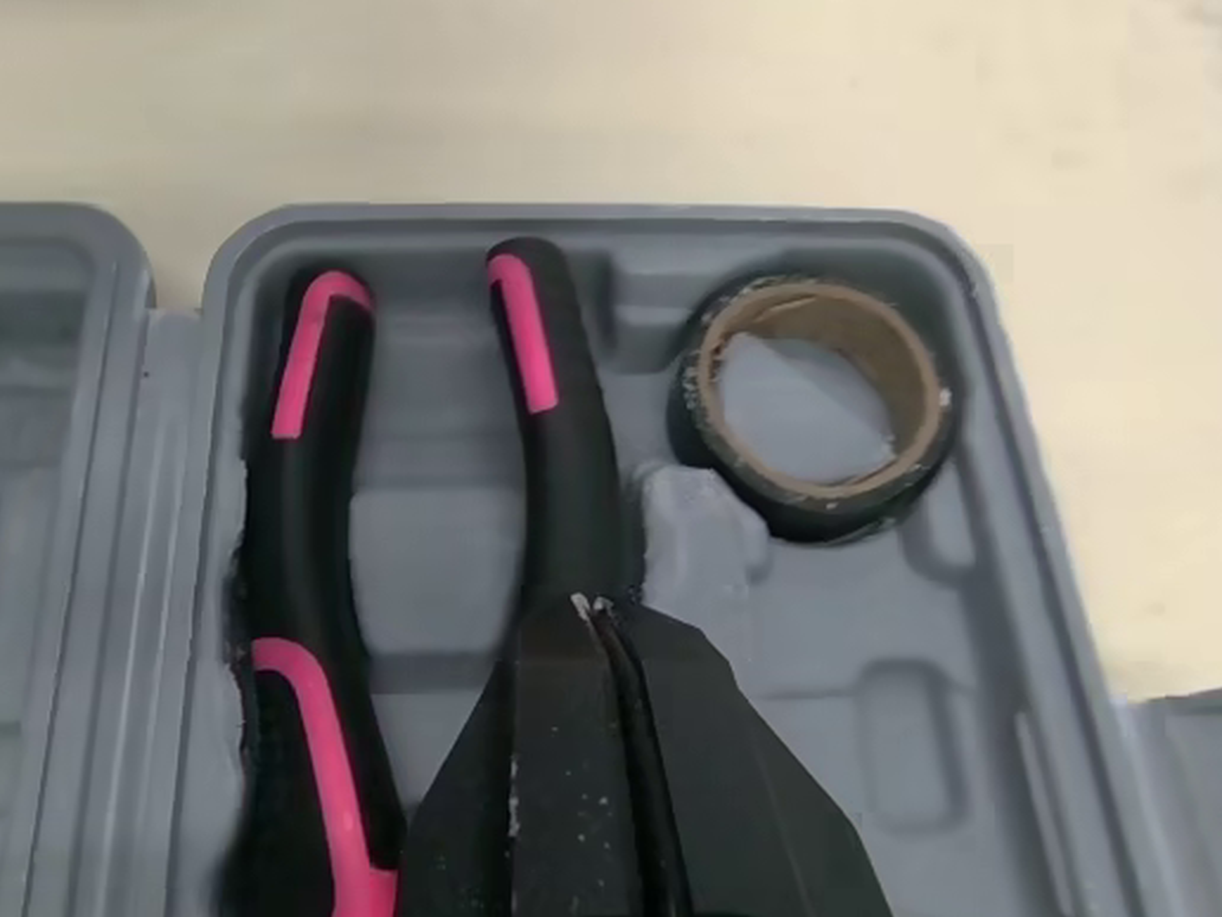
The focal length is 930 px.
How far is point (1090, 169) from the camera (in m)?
0.173
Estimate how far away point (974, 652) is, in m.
0.127
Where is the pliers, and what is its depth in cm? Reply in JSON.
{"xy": [320, 716], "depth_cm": 11.0}
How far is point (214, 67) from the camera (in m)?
0.172
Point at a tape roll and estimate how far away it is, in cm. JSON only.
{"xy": [818, 508], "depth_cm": 13.0}
